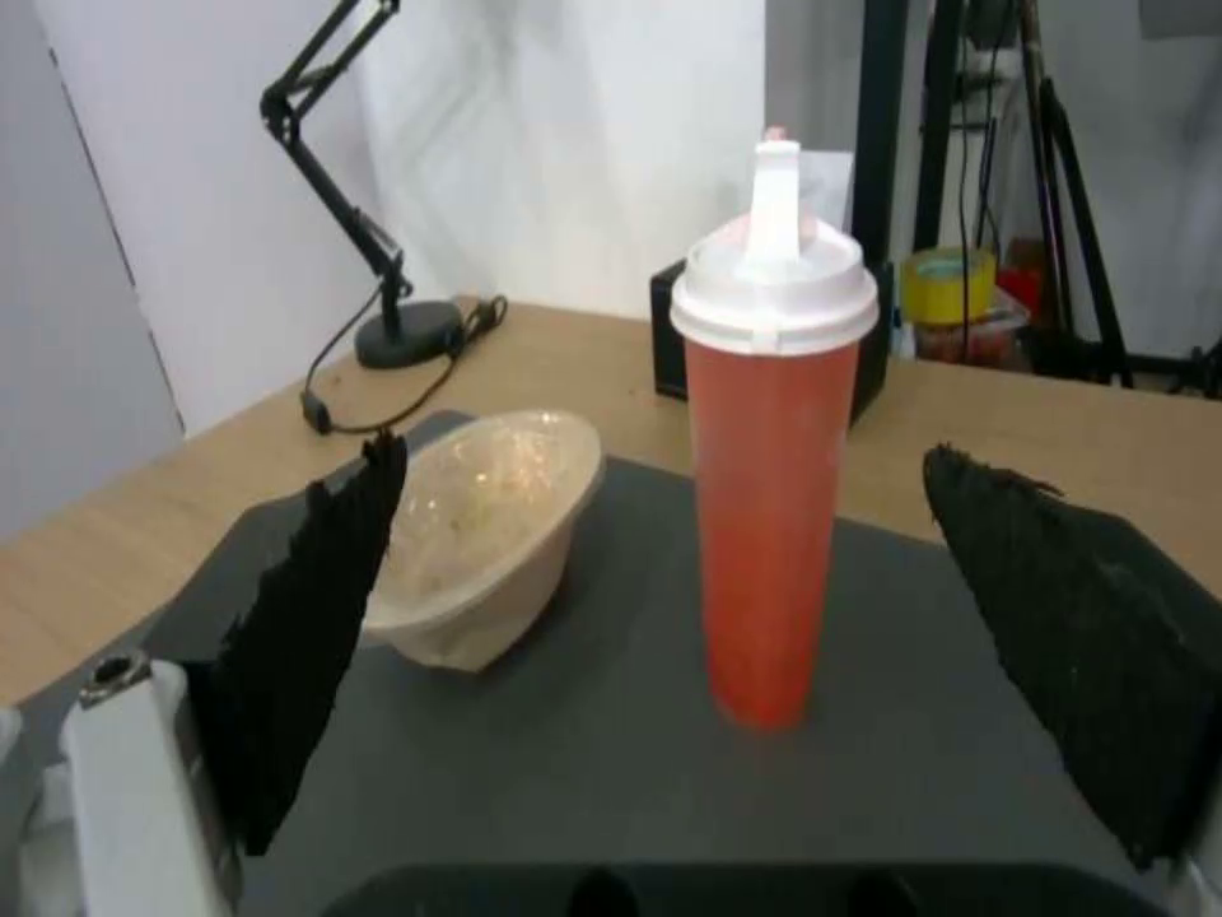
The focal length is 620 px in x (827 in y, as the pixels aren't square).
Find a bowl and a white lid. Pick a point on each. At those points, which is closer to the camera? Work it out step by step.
Bowl: at (498, 492), depth: about 46.9 cm
White lid: at (778, 282), depth: about 24.1 cm
Comparison: 24.1 < 46.9
Answer: white lid
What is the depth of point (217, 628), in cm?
7.1
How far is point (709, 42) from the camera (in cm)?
69.6
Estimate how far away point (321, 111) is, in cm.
101.3
